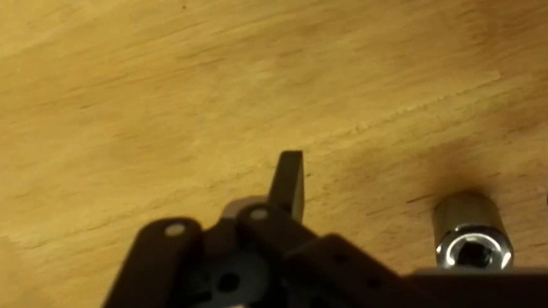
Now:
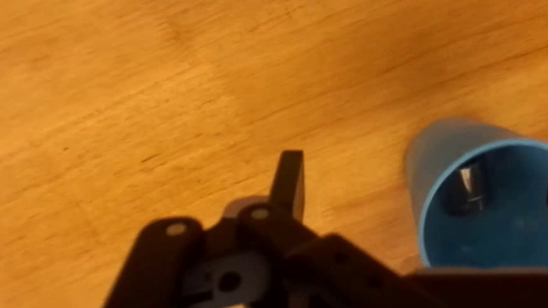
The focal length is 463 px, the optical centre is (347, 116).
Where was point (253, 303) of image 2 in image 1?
on the gripper
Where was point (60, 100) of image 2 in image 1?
[310, 111]
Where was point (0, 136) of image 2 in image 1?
[228, 150]
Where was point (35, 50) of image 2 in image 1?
[286, 41]
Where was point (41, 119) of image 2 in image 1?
[282, 134]
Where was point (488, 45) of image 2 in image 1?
out of view
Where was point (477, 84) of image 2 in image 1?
out of view
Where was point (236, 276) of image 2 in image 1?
on the gripper
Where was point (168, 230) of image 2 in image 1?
on the gripper
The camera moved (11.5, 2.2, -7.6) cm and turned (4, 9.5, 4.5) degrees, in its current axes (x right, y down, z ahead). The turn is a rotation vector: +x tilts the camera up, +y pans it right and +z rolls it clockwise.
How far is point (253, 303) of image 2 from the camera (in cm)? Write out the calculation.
Same point in image 1: it moves with the camera, so can't triangulate
Estimated depth ≈ 11.4 cm
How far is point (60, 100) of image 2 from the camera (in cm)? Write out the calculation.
Same point in image 1: (310, 111)
Lens distortion: small
Without the rotation = (310, 111) rotated by (-4, -9.5, -4.5) degrees = (232, 150)
Parallax in x = 232 - 60 = 172 px
Pixels from centre = 232 - 347 = -115 px
Depth = (focal length * move right - pixels from centre * move ahead) / parallax = (463 * 11.5 - (-115) * (-7.6)) / 172 = (5324.5 - 874) / 172 = 4450.5 / 172 = 25.9 cm
